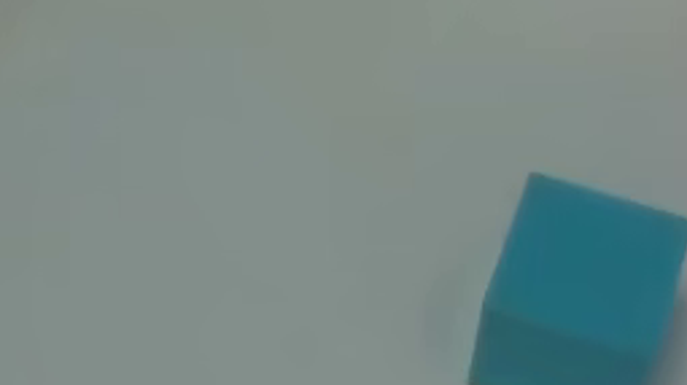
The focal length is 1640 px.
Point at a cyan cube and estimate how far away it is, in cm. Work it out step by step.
Location: (585, 278)
Edges: (495, 278), (664, 331)
Apparent span = √((664 - 495)² + (331 - 278)²) = 177 px
Physical span ≈ 4.2 cm
Depth = focal length × physical span / apparent span = 1640 × 4.2 / 177 = 38.9 cm
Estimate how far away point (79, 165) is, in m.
0.480
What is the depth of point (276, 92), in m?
0.500
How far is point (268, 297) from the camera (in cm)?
45.1
